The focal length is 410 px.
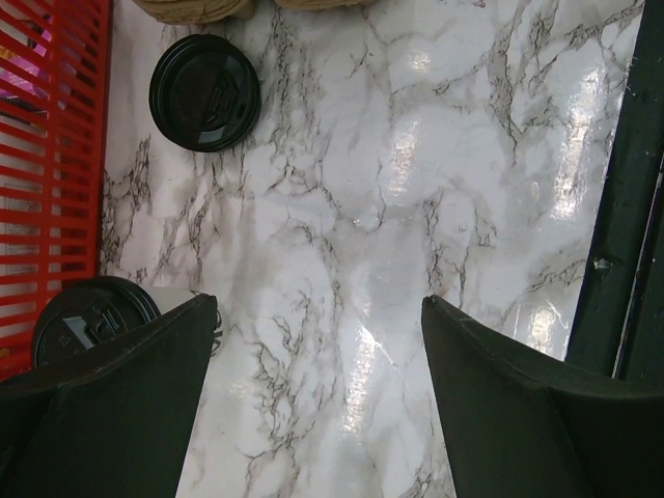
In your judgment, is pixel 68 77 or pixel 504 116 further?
pixel 68 77

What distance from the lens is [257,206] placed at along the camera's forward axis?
344 millimetres

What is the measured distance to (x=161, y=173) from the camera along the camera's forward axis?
37.0 cm

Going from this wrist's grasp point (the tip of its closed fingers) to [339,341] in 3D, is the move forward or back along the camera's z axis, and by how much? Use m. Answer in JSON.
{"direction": "forward", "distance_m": 0.173}

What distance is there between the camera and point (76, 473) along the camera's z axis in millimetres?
71

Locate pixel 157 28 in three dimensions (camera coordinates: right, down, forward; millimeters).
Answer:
(-167, -212, 378)

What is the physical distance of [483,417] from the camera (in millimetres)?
90

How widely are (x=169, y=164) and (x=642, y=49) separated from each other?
37.9cm

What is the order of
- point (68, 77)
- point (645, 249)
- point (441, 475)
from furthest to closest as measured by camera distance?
point (68, 77)
point (441, 475)
point (645, 249)

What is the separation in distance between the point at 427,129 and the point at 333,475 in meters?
0.281

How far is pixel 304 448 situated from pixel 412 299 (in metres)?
0.149

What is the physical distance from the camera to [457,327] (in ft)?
0.364

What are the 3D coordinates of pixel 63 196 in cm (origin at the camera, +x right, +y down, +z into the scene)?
(-22.7, -4.8, 33.7)

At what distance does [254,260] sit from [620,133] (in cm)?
28.8

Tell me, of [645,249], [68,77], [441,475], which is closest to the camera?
[645,249]

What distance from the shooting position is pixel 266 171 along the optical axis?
34.4 cm

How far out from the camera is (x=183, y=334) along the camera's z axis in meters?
0.119

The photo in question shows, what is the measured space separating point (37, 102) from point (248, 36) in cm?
17.5

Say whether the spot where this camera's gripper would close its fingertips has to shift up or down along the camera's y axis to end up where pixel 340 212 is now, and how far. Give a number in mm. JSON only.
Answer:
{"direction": "up", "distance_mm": 52}

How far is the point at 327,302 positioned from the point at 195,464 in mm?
185

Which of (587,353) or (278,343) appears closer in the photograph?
(587,353)

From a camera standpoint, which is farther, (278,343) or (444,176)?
(278,343)

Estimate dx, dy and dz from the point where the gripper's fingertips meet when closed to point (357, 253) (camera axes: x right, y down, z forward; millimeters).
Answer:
(24, -19, 172)

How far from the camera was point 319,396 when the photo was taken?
0.324 metres

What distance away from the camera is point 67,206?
341mm

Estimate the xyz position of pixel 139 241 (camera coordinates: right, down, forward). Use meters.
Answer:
(-0.180, -0.012, 0.373)

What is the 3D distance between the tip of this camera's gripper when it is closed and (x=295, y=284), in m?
0.186
